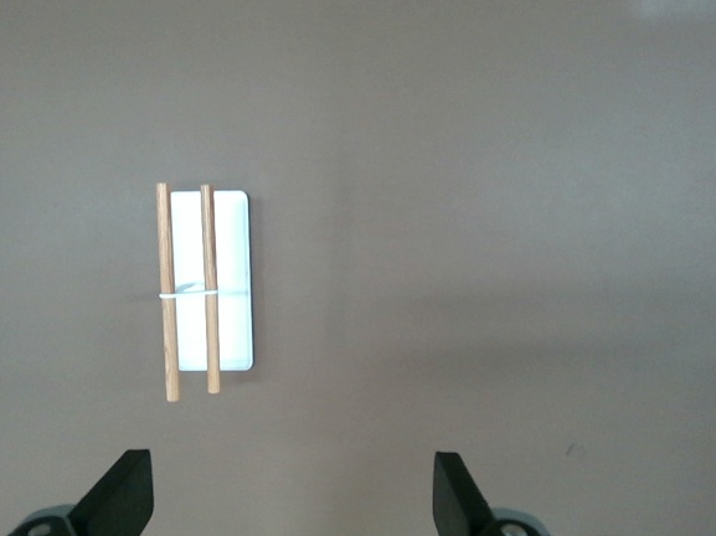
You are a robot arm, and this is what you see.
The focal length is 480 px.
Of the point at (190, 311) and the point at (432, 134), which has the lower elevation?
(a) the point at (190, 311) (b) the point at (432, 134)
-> (b)
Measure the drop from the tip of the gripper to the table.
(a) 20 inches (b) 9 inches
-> (a)
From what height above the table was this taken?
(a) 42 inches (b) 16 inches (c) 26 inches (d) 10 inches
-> (c)
